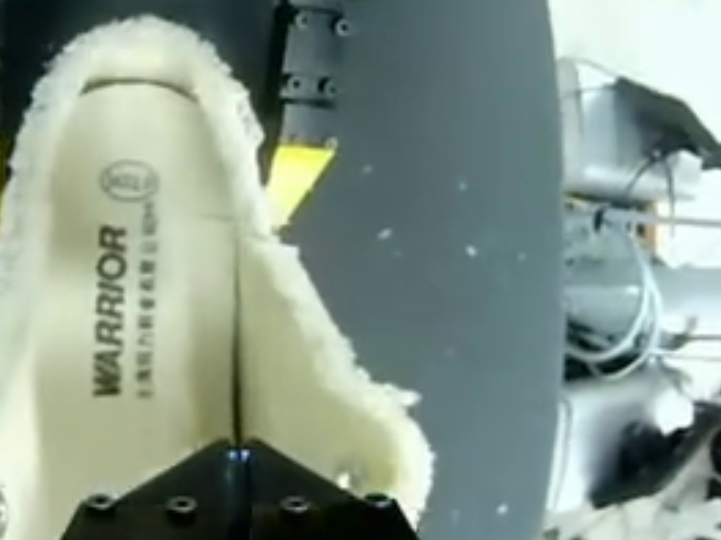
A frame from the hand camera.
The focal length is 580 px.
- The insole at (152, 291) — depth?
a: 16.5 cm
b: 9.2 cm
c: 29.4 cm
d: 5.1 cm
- a: 16.5 cm
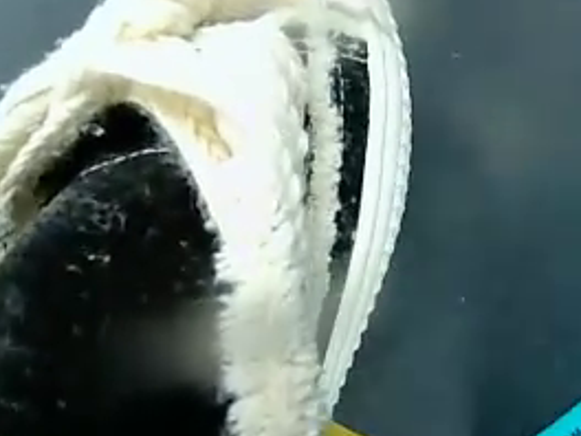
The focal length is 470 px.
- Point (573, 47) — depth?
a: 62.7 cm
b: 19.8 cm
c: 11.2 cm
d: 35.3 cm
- b: 19.8 cm
